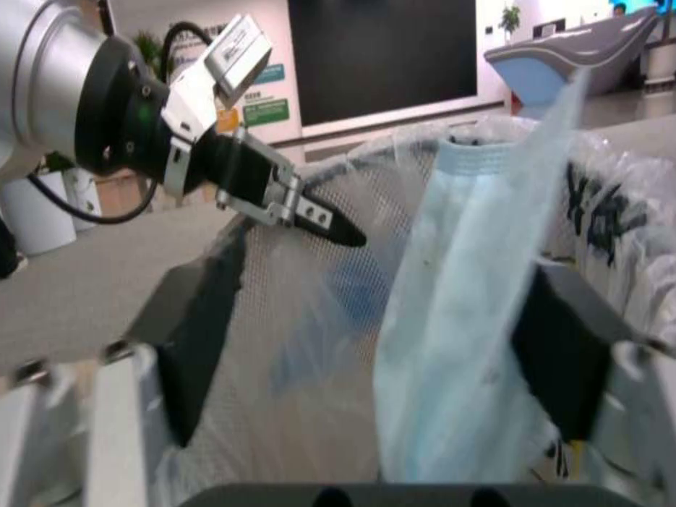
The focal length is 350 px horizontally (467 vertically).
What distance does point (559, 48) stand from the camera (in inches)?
225.80

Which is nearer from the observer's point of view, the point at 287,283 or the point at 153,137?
the point at 153,137

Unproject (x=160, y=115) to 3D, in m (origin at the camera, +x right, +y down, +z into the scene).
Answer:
(-0.103, -0.060, 0.202)

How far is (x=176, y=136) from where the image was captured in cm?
20.3

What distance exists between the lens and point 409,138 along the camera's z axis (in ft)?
0.792

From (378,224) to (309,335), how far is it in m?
0.086

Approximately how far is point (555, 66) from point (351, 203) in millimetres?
7097

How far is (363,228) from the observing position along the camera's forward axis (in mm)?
262

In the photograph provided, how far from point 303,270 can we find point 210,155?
95 millimetres

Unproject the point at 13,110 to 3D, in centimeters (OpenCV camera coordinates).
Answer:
(-16.9, -5.6, 18.1)

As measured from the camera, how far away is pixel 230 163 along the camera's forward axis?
0.684ft

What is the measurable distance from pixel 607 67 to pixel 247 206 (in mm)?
7152

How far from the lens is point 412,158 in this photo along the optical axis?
0.242m

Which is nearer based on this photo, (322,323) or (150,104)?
(150,104)

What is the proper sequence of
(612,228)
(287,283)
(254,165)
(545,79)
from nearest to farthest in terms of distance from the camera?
(612,228) → (254,165) → (287,283) → (545,79)

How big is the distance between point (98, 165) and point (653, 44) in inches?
293.83

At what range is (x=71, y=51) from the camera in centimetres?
18.4

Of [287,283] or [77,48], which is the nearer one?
[77,48]

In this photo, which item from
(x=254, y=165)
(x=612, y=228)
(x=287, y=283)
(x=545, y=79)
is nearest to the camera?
(x=612, y=228)

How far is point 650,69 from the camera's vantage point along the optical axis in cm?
530.9

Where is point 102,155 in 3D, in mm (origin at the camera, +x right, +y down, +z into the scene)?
(-136, -42, 200)

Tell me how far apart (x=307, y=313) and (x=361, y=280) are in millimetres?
47

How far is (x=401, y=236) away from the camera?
25.8 cm
